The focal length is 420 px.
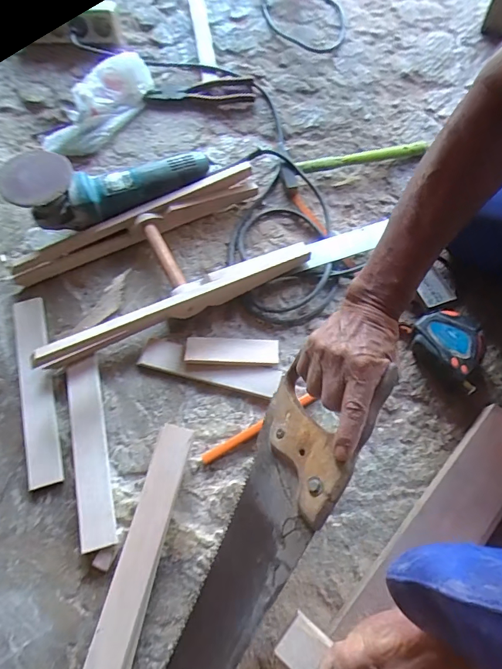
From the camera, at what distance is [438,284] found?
532 mm

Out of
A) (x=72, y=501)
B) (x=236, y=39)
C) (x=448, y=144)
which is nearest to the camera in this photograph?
(x=448, y=144)

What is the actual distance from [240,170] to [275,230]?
3.98 inches

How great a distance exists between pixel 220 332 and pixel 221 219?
185mm

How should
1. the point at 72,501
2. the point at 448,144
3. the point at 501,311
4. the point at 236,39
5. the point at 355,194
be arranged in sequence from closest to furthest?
the point at 448,144 < the point at 72,501 < the point at 501,311 < the point at 355,194 < the point at 236,39

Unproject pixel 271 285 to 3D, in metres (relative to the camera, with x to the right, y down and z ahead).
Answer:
(0.028, -0.068, 0.579)

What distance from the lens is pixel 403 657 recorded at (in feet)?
1.124

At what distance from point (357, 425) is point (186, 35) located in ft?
2.697

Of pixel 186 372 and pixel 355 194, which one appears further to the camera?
pixel 355 194

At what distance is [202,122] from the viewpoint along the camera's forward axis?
2.392ft

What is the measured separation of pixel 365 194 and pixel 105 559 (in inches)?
23.96

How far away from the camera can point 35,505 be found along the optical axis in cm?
47.6

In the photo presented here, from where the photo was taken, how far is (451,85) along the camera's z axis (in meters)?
0.728

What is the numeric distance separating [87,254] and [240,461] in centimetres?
35.6

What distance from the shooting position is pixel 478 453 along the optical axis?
44.8cm

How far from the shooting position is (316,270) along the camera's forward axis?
22.57 inches

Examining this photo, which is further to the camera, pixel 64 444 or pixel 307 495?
pixel 64 444

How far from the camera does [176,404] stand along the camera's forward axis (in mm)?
517

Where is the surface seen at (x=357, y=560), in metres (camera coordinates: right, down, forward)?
(0.113, 0.241, 0.444)

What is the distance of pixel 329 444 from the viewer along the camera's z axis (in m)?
0.400

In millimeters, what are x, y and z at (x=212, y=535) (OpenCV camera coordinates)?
(-42, 219, 455)

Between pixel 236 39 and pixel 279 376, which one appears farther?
pixel 236 39

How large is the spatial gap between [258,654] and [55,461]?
298 millimetres
